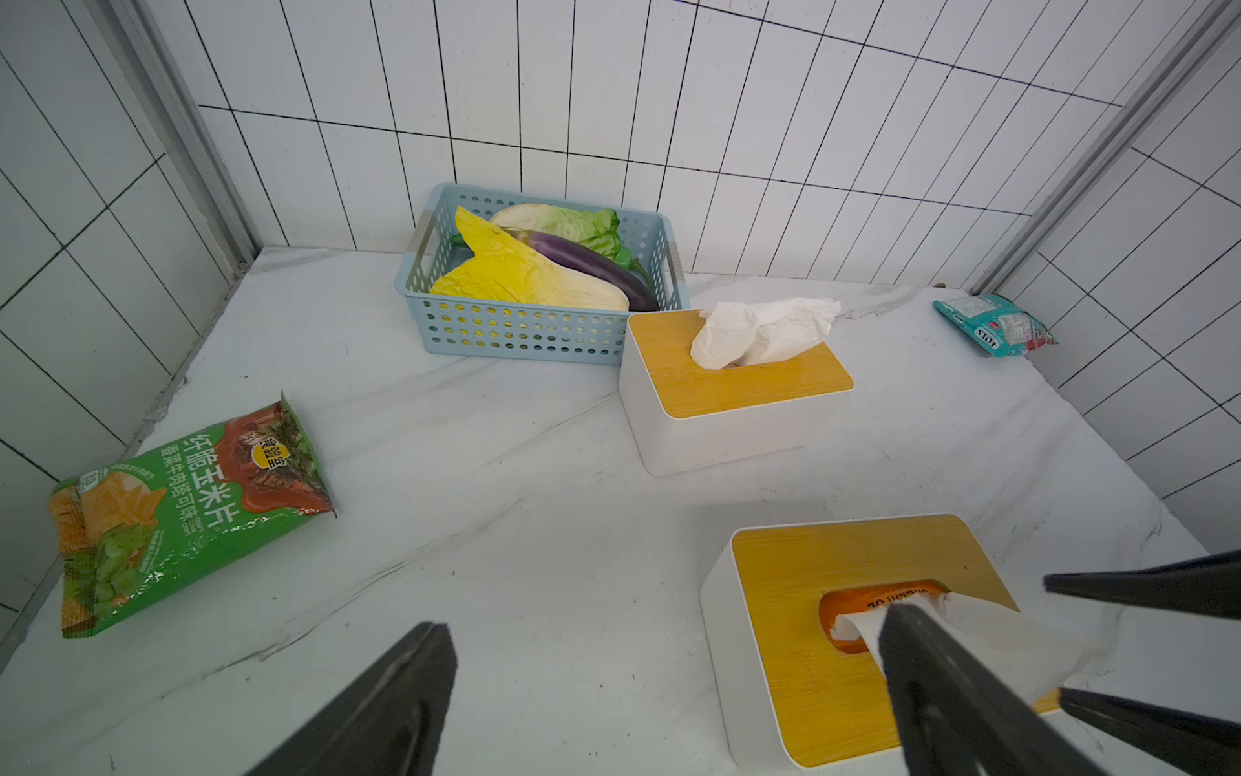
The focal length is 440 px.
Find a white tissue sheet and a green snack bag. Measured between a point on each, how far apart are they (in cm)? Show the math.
White tissue sheet: at (747, 335), depth ≈ 38.3 cm
Green snack bag: at (157, 518), depth ≈ 29.4 cm
Gap in the image plane ≈ 43.8 cm
Depth gap = 38.3 - 29.4 = 8.9 cm
Distance = √(gap in the image plane² + depth gap²) = √(43.8² + 8.9²) = 44.7 cm
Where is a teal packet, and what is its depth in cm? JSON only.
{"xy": [997, 324], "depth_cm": 68.2}
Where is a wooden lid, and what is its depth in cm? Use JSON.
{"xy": [695, 392], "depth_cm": 38.5}
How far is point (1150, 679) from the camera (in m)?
0.40
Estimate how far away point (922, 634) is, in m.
0.08
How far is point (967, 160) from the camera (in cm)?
66.4
